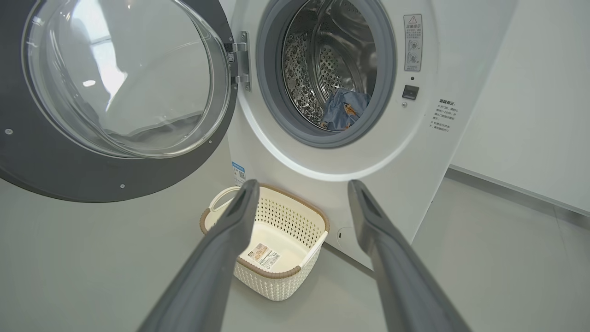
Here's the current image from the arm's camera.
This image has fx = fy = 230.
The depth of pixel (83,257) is 59.3 centimetres.
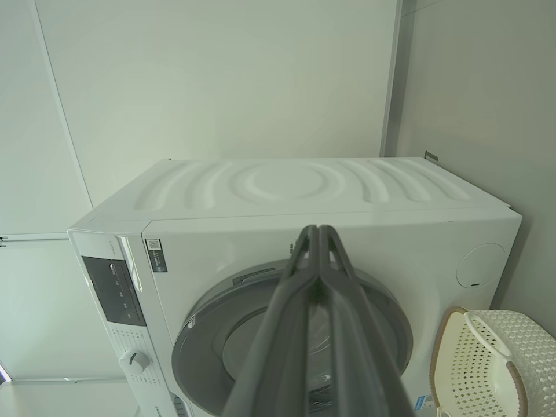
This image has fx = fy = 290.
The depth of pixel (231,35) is 95.9 centimetres.
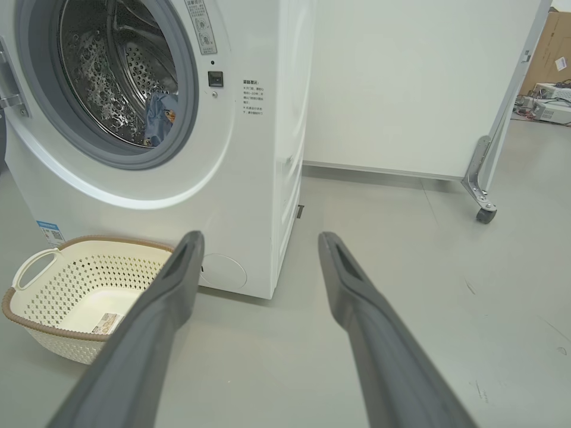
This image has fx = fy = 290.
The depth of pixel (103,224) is 59.3 centimetres.
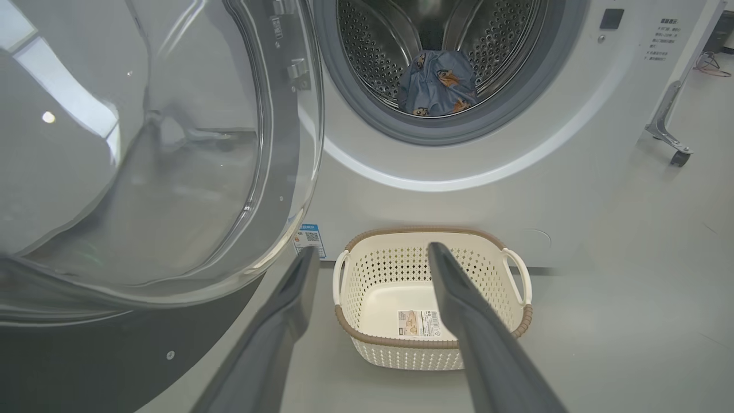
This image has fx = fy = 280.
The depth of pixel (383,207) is 53.3 centimetres.
